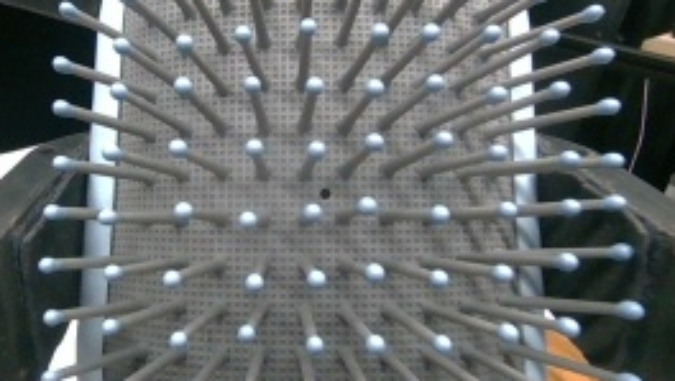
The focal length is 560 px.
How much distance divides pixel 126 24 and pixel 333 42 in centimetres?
3.7

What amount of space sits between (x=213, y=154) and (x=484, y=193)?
44 mm

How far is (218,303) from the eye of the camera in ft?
0.285

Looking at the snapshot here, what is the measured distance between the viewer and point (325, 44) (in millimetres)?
93

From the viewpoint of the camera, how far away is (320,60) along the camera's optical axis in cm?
9.3

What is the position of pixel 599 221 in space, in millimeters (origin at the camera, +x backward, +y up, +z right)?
(-87, -4, 37)

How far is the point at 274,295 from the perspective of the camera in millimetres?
90

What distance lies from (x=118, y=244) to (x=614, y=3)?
156.3 centimetres

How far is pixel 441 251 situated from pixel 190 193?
42 millimetres

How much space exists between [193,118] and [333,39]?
0.089ft

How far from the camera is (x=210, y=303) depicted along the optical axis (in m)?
0.088

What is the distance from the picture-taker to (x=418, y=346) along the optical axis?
0.092 metres

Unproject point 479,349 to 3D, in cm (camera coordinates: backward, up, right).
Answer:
(-9.2, -2.5, 2.2)

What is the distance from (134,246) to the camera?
8.7 cm

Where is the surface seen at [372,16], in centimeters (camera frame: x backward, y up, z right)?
(-9.4, 2.9, 0.6)

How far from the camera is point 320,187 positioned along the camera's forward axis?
9.1cm

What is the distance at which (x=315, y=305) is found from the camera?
0.299ft
